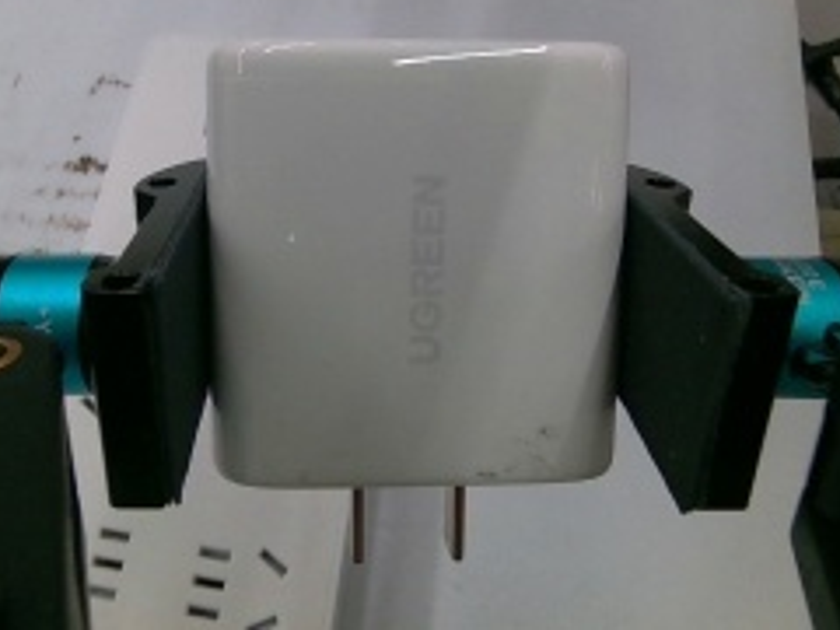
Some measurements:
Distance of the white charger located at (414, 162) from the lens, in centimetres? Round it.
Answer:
9cm
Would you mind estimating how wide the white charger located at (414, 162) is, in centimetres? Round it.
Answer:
5cm
